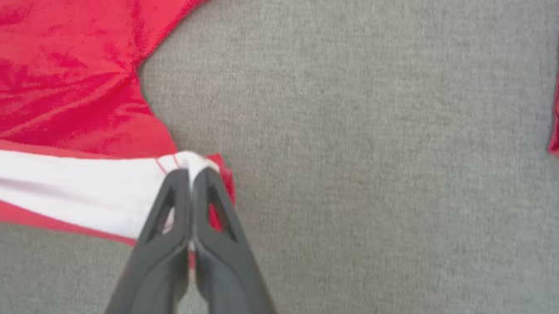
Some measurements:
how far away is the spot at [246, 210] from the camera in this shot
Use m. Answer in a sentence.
Seen from the camera, the spot at [246, 210] lies at a depth of 0.224 metres.

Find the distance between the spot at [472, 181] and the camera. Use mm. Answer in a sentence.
The distance from the camera to the spot at [472, 181] is 222 millimetres.

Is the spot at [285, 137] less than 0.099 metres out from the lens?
Nope

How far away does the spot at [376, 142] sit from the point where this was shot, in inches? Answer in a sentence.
The camera sees the spot at [376, 142] at a depth of 9.0 inches.

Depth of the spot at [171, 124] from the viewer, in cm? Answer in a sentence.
Along the camera's viewing axis, the spot at [171, 124] is 23.8 centimetres out.

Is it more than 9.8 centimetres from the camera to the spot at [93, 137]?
Yep

